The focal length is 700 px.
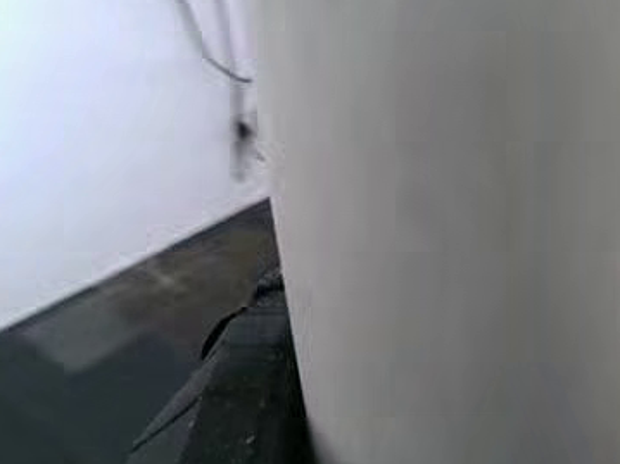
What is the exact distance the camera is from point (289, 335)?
3.04 inches

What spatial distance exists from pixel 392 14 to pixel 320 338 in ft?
0.095

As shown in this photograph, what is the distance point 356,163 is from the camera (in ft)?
0.181

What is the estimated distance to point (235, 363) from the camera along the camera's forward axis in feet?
0.242

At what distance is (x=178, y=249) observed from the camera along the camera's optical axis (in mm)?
462

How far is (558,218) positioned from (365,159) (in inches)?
0.62

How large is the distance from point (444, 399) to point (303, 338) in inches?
0.58

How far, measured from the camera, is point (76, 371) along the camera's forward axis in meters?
0.375

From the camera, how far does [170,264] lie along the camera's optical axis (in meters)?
0.450

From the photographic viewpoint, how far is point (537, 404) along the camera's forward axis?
0.057 metres

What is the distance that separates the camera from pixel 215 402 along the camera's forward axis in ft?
0.229

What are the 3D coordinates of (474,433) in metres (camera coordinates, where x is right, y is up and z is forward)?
(0.014, -0.017, 0.059)

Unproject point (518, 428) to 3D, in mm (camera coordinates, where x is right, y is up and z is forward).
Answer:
(18, -17, 58)

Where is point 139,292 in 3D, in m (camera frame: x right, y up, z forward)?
(-0.101, -0.036, 0.431)

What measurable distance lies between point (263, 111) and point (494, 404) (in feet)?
0.105

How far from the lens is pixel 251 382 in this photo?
0.072 metres
